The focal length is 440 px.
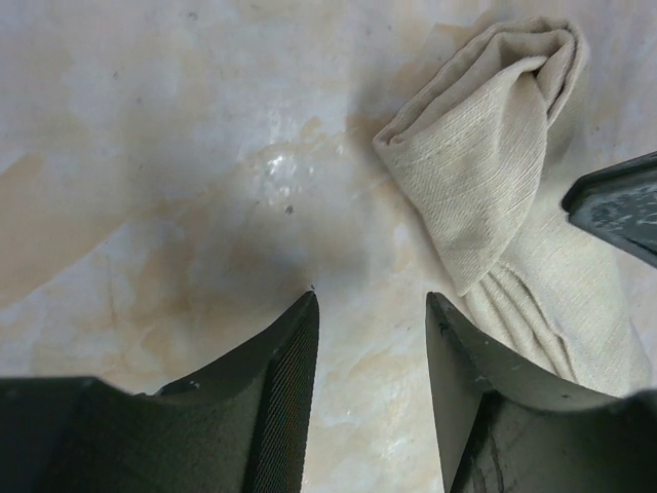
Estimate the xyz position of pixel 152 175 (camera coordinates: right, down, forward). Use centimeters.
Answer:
(-4.4, -1.8, 11.7)

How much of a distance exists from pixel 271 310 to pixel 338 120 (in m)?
0.064

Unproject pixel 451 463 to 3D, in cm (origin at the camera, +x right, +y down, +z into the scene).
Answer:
(2.7, 4.7, 9.4)

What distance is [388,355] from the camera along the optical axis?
0.597 feet

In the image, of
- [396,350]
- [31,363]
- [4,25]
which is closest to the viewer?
[4,25]

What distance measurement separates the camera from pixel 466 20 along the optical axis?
15.1cm

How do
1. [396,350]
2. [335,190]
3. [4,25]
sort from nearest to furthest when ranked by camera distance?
[4,25]
[335,190]
[396,350]

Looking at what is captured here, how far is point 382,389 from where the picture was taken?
18.6 cm

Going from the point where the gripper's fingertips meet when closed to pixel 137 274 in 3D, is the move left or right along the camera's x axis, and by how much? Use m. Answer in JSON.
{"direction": "left", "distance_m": 0.066}

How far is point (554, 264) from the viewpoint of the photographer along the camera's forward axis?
198mm

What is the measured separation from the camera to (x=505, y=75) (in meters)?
0.135

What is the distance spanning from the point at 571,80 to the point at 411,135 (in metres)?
0.061

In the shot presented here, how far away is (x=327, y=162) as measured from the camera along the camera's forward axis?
0.462ft

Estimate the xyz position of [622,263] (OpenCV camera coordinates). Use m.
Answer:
(0.190, 0.011, 0.268)

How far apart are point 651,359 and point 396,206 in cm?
33.4

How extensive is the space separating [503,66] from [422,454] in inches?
7.11

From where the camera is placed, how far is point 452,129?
0.134 m

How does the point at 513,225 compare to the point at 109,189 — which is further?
the point at 513,225

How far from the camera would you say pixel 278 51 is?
0.404 ft

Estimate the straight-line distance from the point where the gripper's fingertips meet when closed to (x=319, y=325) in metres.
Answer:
0.019

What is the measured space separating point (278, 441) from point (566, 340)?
7.04 inches

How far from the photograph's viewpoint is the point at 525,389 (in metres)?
0.068

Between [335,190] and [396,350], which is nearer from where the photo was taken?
[335,190]

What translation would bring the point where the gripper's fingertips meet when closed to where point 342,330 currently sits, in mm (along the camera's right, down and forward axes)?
(-10, 12, 17)

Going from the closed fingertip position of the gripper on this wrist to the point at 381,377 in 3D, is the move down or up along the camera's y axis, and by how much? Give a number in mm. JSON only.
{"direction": "down", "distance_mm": 35}

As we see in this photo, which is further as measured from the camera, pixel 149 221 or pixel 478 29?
pixel 478 29

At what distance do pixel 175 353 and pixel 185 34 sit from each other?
87 mm
